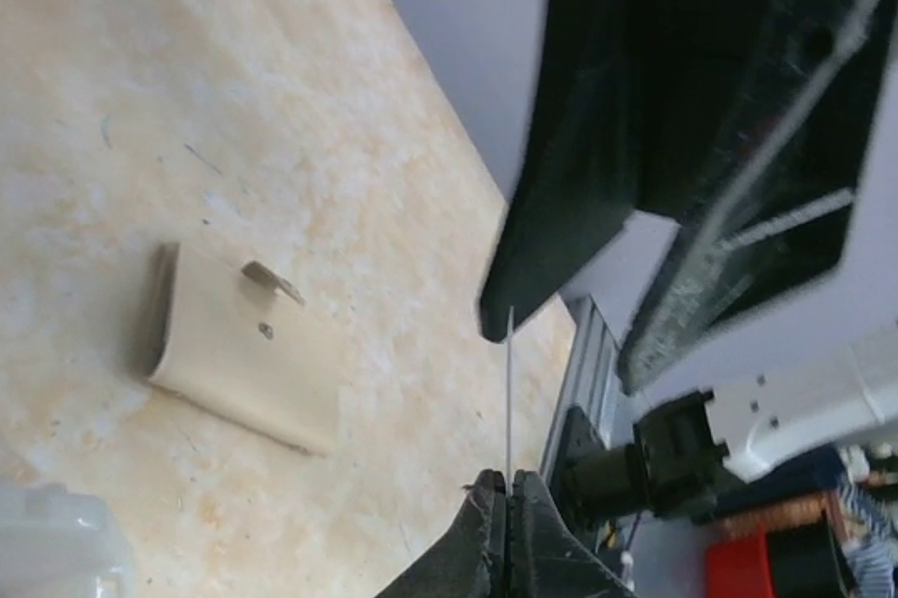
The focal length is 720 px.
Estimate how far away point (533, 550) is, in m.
0.097
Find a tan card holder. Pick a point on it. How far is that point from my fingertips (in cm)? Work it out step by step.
Where the fingertips would meet: pixel (509, 484), depth ≈ 14.9 cm
Tan card holder: pixel (244, 349), depth ≈ 33.8 cm
Forward = object depth − fingertip depth = 33.8 − 14.9 = 18.9 cm
Right of the fingertips ≈ -12.4 cm
Down from the fingertips ≈ -3.8 cm
Straight-line distance = √(forward² + right² + down²) = √(18.9² + (-12.4)² + (-3.8)²) = 22.9 cm
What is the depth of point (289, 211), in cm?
43.1
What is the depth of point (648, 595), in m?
0.714
